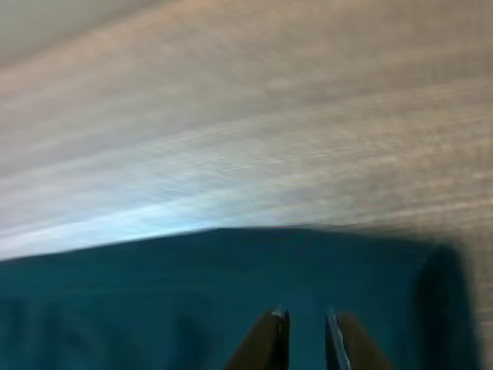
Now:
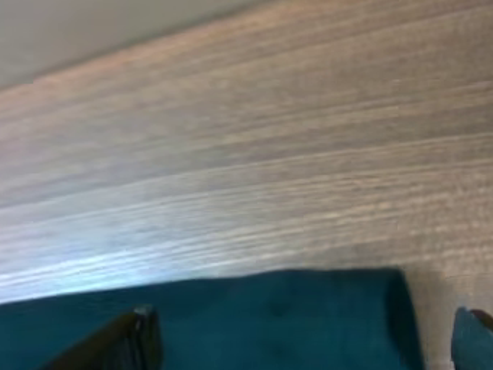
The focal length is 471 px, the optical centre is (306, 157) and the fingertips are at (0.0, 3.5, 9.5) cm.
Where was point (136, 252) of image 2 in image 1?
[187, 201]
